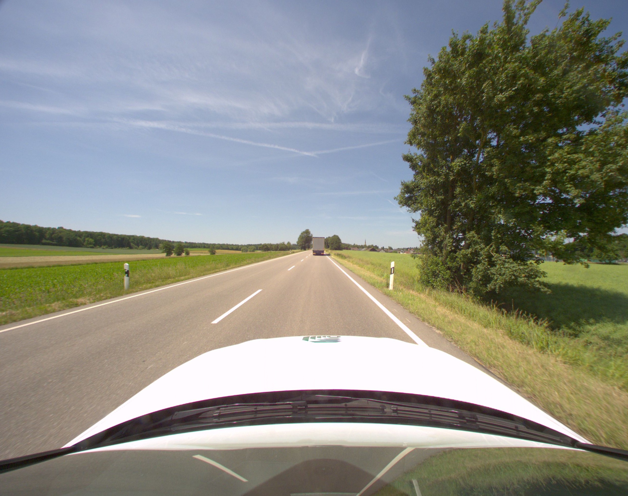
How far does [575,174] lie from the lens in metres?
5.45

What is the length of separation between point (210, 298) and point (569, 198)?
36.2 ft

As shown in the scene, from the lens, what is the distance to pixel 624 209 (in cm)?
654

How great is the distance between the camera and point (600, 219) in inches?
259

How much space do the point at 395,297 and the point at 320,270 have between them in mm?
9532

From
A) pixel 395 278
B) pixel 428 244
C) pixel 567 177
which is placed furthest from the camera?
pixel 395 278

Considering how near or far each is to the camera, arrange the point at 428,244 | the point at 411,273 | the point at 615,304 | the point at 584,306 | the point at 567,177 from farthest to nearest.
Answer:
1. the point at 411,273
2. the point at 428,244
3. the point at 615,304
4. the point at 584,306
5. the point at 567,177

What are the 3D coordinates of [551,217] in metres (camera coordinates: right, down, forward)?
(6.33, -0.79, 6.38)

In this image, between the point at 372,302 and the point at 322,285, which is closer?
the point at 372,302

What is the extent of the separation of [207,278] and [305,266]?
8876 millimetres

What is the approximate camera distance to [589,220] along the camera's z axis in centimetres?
669

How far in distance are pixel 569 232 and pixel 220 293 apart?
34.4 feet

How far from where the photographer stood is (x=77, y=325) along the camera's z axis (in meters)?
4.77

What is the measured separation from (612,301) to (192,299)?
583 inches

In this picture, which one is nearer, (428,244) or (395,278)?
(428,244)

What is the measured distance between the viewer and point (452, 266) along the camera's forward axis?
29.5 feet

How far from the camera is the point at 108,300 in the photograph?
7070 millimetres

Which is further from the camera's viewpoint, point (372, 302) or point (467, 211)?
point (467, 211)

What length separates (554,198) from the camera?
6922 mm

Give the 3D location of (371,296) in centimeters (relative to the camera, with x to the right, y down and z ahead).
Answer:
(166, 154, 736)

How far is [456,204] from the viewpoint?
28.8 feet

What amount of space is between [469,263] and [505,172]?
11.3 ft

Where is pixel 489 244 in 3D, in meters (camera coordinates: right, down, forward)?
(5.34, -0.05, 7.32)
